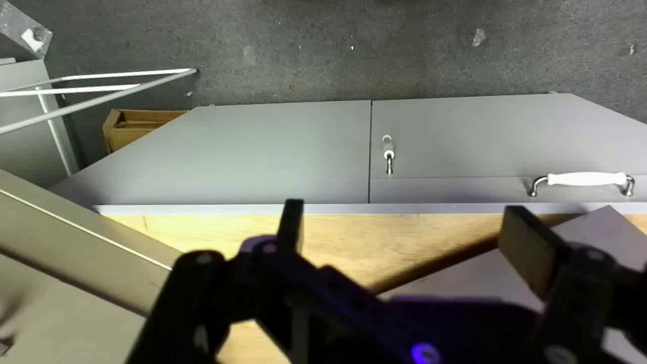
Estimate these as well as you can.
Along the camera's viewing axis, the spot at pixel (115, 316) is 45.2cm out.
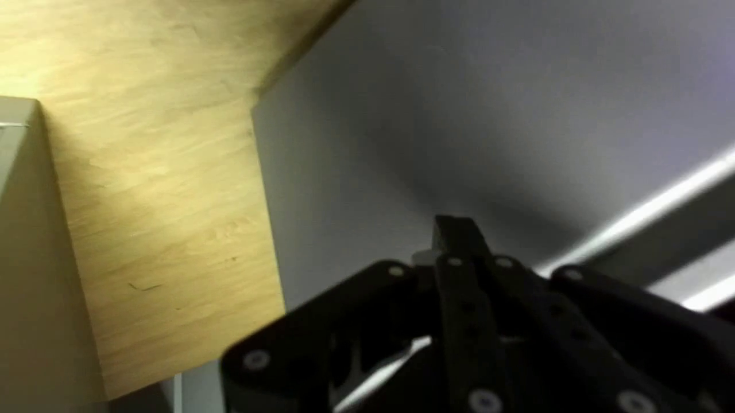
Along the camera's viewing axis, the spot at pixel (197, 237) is 56.3cm out.
